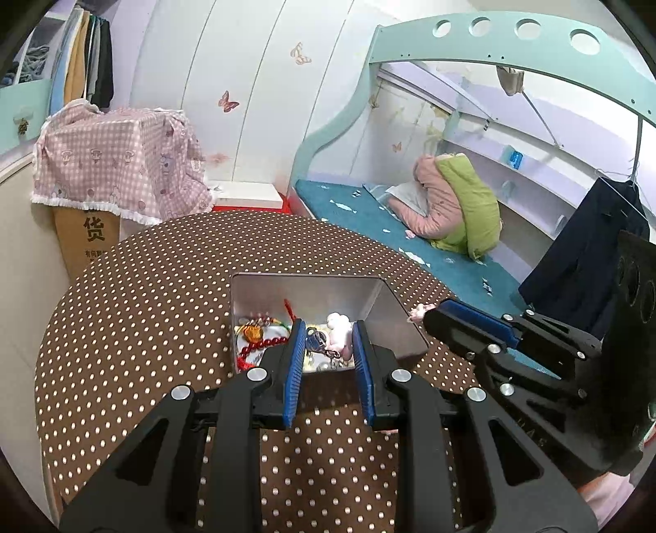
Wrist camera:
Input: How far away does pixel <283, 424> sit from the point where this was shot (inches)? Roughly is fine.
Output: About 3 in.
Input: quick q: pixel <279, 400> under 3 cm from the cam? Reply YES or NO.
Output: NO
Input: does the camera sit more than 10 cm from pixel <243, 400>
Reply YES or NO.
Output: NO
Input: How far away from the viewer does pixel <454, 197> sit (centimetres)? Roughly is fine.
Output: I'd estimate 121 cm.
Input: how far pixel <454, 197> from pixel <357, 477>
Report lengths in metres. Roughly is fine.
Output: Best guess: 1.37 m.
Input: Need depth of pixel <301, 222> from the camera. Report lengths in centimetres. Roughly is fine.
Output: Estimated at 45 cm.
